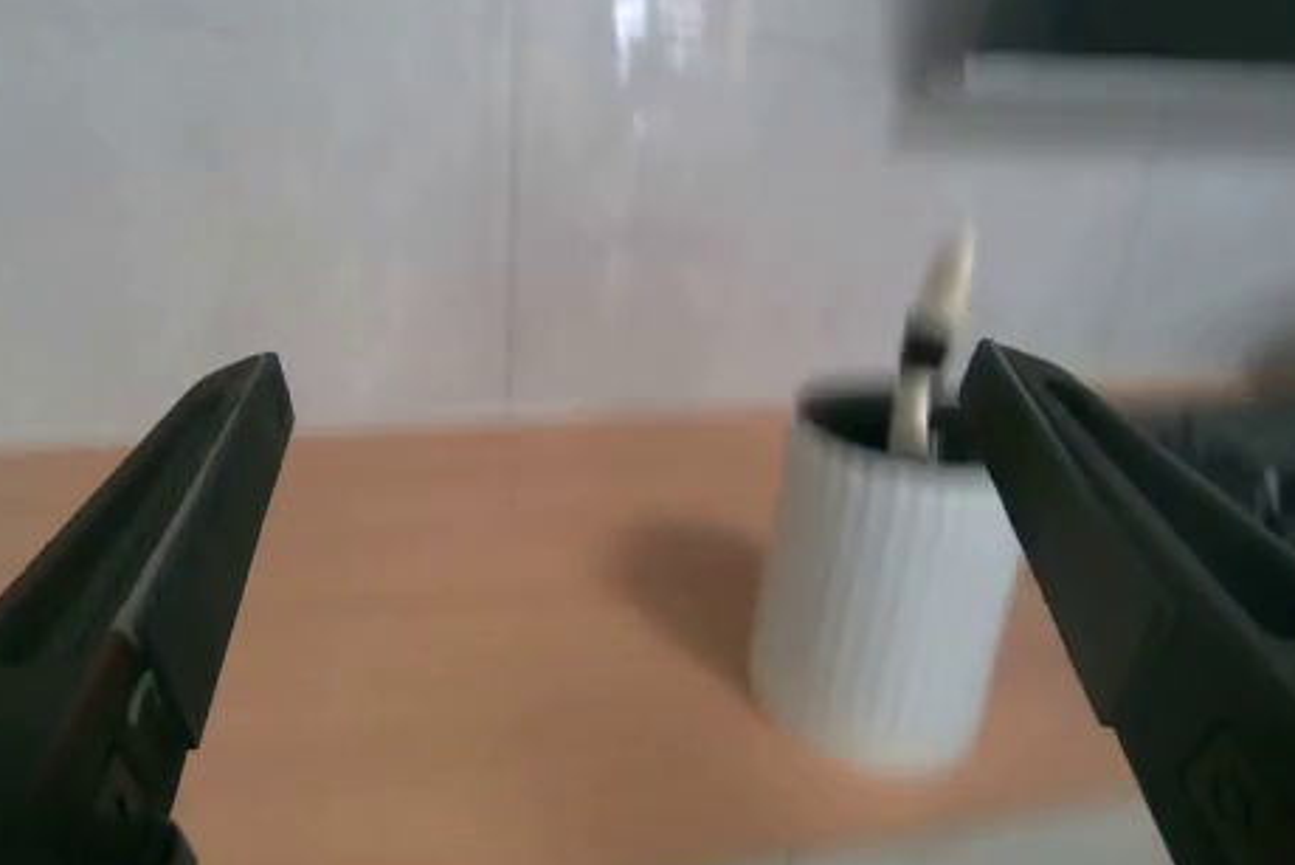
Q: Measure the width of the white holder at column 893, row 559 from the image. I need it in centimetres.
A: Roughly 12.7 cm.
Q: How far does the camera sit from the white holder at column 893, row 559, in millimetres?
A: Roughly 476 mm.
